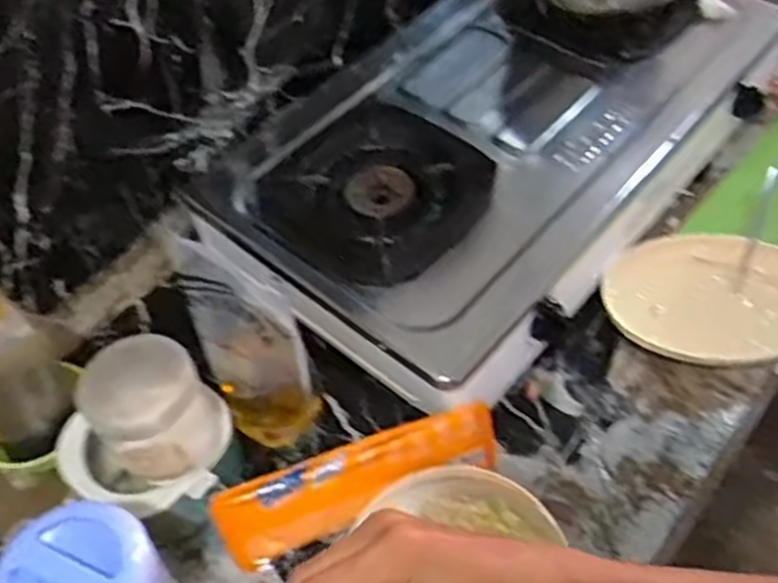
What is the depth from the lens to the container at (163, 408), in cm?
63.9
